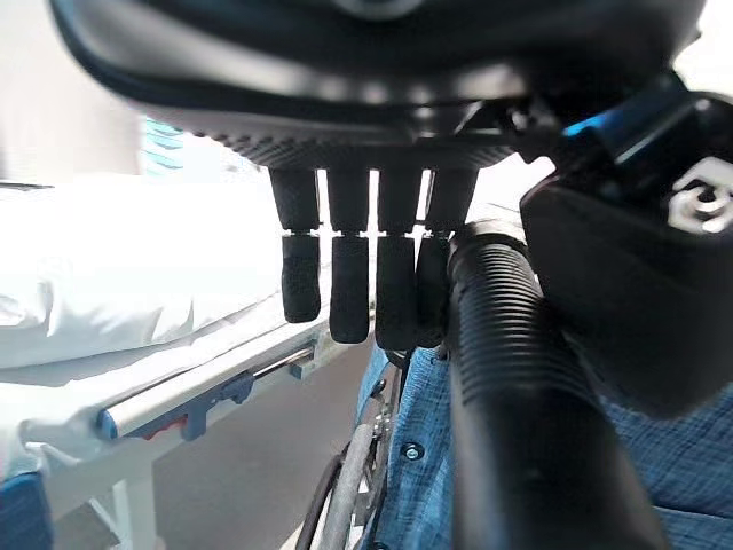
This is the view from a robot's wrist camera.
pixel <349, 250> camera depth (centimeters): 12
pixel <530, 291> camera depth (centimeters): 7
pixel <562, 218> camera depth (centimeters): 6
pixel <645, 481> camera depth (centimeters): 15
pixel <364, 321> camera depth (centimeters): 12
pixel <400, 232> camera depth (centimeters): 11
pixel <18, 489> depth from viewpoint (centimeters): 25
